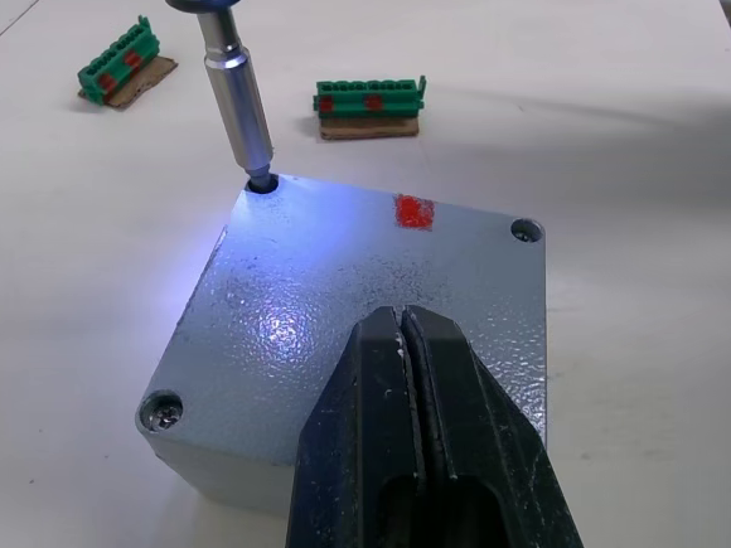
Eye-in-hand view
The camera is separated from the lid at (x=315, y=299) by 10.7 cm.
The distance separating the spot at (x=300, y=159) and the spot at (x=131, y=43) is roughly 9.9 cm.
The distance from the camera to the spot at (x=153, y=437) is 8.9 cm.
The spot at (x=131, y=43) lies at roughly 22.4 cm from the camera.
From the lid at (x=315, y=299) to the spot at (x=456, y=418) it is 5.1 cm.
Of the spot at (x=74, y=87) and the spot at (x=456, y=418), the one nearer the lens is the spot at (x=456, y=418).
